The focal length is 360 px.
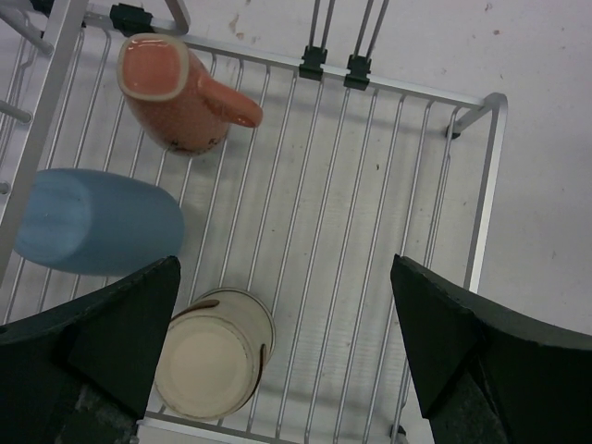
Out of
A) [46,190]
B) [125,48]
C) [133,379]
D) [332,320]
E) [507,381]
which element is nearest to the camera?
[507,381]

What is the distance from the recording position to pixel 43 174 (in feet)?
0.643

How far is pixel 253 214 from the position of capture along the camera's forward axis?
13.72 inches

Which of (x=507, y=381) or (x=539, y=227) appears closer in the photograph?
(x=507, y=381)

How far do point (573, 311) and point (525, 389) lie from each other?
0.370 m

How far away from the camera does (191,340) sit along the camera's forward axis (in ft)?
0.693

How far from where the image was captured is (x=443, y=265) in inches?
13.75

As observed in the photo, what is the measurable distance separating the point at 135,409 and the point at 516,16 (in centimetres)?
46.6

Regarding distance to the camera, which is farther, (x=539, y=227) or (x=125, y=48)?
(x=539, y=227)

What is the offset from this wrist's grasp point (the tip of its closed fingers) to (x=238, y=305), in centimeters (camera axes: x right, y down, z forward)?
(-3.6, 3.2, 10.2)

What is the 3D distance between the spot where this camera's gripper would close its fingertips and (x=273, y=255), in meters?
0.199

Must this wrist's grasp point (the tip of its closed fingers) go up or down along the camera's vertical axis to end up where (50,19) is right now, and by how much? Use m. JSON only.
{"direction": "up", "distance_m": 0.107}

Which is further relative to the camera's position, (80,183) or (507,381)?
(80,183)

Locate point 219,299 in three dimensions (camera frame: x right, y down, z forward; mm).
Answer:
(-58, 53, 255)

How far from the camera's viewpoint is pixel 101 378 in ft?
0.311

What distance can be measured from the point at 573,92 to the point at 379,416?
37.7cm

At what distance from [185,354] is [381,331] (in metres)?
0.198

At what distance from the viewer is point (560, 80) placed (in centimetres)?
36.6

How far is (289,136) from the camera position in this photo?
35.5 centimetres

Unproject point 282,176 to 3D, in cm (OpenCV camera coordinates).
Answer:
(-1.9, -4.7, 35.2)

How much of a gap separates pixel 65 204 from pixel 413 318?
0.185 m

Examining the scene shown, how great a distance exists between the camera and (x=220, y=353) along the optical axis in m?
0.211

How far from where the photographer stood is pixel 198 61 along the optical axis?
23.5cm

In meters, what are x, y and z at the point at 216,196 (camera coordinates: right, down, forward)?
(-0.082, -0.027, 0.349)

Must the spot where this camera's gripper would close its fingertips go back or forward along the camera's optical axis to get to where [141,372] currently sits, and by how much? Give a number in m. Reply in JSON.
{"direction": "back", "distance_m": 0.030}

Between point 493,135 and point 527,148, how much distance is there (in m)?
0.135

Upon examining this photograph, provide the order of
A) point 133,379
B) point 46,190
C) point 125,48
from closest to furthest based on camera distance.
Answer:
point 133,379 → point 46,190 → point 125,48
